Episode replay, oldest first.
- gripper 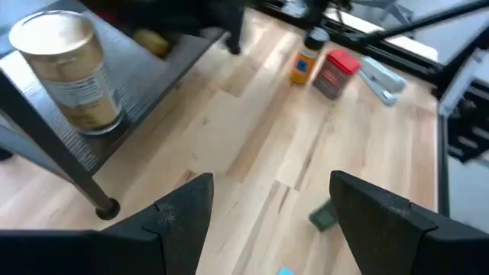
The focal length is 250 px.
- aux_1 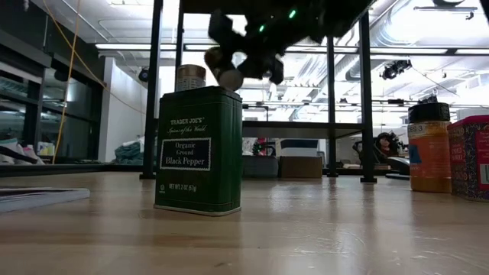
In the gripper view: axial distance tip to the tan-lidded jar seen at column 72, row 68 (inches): 4.5
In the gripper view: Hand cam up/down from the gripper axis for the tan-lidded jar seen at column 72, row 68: up
